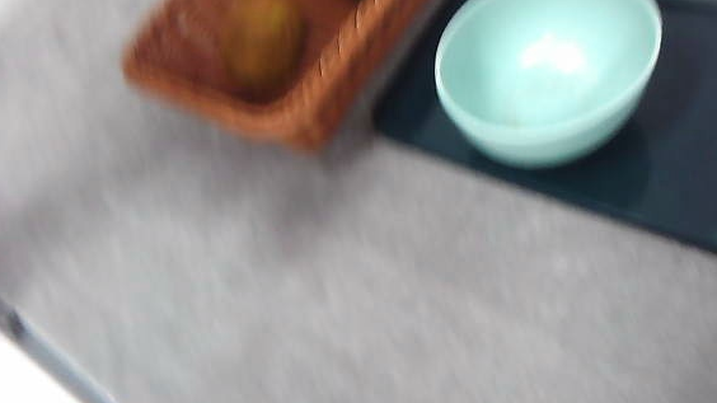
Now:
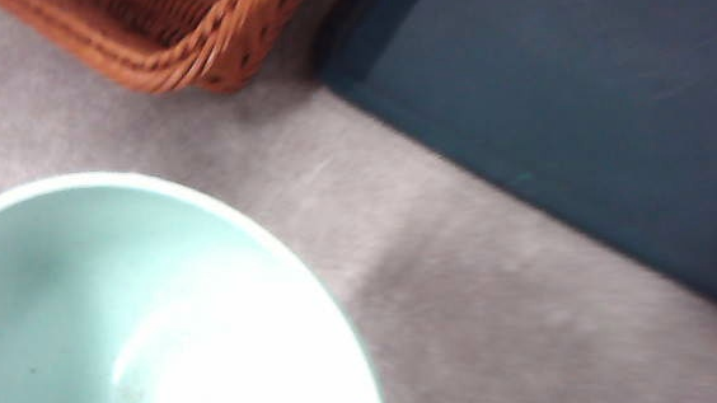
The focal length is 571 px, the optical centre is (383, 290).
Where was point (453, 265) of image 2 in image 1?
[483, 239]
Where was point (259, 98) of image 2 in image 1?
[338, 152]
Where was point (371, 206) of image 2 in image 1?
[421, 209]
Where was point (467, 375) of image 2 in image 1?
[499, 313]
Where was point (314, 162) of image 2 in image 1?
[379, 186]
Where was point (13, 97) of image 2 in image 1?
[166, 175]
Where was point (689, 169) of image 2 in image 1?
[649, 152]
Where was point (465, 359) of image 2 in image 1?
[497, 301]
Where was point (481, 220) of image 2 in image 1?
[501, 207]
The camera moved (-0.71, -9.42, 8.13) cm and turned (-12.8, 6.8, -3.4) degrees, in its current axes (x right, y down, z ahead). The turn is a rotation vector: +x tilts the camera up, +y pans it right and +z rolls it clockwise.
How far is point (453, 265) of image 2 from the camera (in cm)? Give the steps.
In image 1: (483, 239)
Lens distortion: small
With the camera's turn undone = (483, 239) rotated by (12.8, -6.8, 3.4) degrees = (424, 112)
Shift in y = 112 - 265 = -153 px
Pixels from centre = 112 - 290 = -178 px
Depth = (focal length * move down - pixels from centre * move ahead) / shift = (571 * (-9.42) - (-178) * 8.13) / (-153) = (-5378.82 - (-1447.14)) / (-153) = -3931.68 / (-153) = 25.7 cm
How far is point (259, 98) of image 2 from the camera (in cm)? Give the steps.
In image 1: (338, 152)
Lens distortion: small
With the camera's turn undone = (338, 152) rotated by (12.8, -6.8, 3.4) degrees = (275, -2)
Shift in y = -2 - 98 = -100 px
Pixels from centre = -2 - 290 = -292 px
Depth = (focal length * move down - pixels from centre * move ahead) / shift = (571 * (-9.42) - (-292) * 8.13) / (-100) = (-5378.82 - (-2373.96)) / (-100) = -3004.86 / (-100) = 30.0 cm
